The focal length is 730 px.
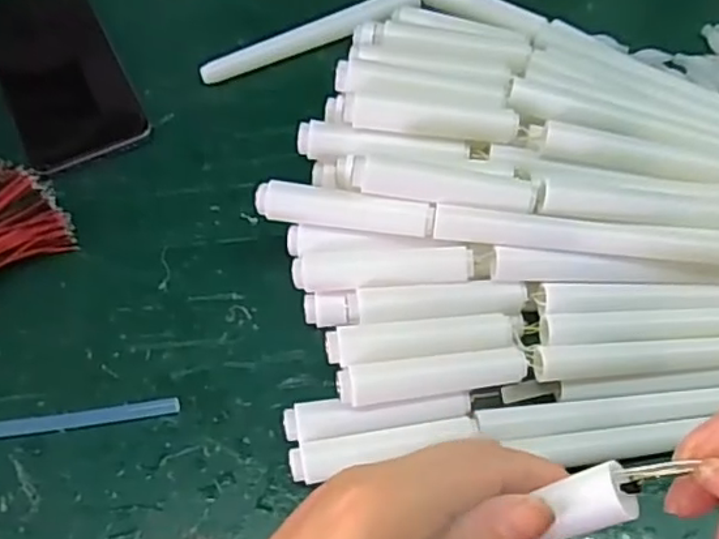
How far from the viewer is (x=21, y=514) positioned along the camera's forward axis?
339 millimetres

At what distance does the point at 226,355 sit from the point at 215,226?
82 mm

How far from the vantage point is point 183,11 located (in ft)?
1.680

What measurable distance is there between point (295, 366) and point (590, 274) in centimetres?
15.4

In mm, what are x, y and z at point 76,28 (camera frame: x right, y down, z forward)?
(-213, -179, 581)

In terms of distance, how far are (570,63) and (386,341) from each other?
0.657 ft

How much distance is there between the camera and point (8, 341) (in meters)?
0.392

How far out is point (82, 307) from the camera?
398 mm

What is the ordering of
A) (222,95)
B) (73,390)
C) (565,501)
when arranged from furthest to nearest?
(222,95), (73,390), (565,501)

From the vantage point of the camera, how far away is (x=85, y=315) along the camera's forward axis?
1.295ft

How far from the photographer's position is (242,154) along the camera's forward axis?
451mm

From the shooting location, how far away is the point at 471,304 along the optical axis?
355mm

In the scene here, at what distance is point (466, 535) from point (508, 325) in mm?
164

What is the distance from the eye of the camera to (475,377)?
340 mm

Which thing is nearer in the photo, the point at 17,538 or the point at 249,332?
the point at 17,538

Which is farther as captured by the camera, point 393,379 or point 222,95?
point 222,95

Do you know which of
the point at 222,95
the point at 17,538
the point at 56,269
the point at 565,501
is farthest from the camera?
the point at 222,95

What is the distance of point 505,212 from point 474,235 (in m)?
0.018

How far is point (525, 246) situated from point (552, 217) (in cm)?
1.9

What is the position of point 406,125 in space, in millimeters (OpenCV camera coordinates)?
(24, -71, 381)

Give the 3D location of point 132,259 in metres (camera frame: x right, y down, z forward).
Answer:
(-0.126, -0.005, 0.412)

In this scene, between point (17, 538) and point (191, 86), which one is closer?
point (17, 538)

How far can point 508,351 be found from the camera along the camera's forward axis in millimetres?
343
